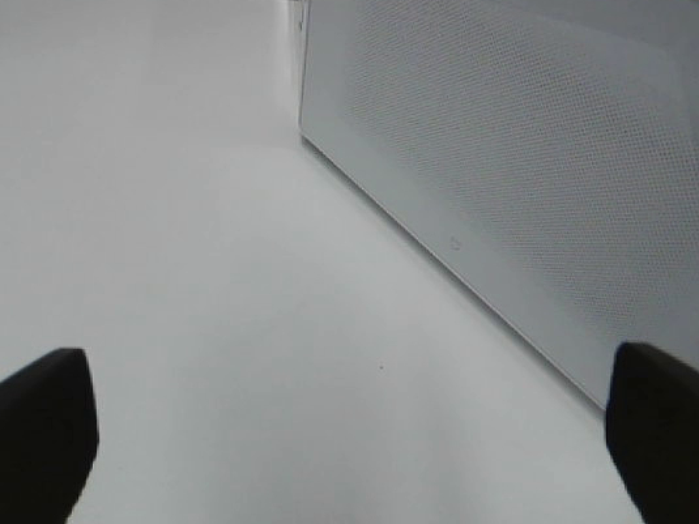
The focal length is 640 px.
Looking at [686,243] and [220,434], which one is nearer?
[686,243]

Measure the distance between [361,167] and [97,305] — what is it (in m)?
0.21

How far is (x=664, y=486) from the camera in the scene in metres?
0.11

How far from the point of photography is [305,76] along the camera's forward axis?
49.6 centimetres

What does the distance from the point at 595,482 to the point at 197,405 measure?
23.5 cm

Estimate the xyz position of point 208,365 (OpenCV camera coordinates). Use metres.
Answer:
(-0.088, 0.064, 0.407)

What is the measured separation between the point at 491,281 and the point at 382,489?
0.16m

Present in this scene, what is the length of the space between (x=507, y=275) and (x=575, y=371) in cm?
7.3

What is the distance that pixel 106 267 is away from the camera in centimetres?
44.6

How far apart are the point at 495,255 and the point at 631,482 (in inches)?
12.34

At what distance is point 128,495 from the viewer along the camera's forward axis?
355 millimetres

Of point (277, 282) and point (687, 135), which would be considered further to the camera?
point (277, 282)

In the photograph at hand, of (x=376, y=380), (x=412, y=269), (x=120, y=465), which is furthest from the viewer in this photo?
(x=412, y=269)

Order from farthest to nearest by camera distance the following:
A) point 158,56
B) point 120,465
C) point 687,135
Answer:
1. point 158,56
2. point 120,465
3. point 687,135

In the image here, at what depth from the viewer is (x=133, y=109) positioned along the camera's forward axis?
1.807ft

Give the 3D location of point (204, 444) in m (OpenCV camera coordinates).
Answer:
(-0.082, 0.104, 0.376)

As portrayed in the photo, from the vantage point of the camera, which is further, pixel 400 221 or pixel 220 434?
pixel 400 221

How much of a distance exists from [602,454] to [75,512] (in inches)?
11.73

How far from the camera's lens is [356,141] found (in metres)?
0.48

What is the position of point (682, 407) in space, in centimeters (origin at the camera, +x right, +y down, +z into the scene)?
(5.0, 2.2, 9.9)

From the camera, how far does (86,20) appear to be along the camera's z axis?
24.64 inches

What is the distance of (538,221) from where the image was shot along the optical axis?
1.229 ft

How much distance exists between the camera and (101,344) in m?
0.41
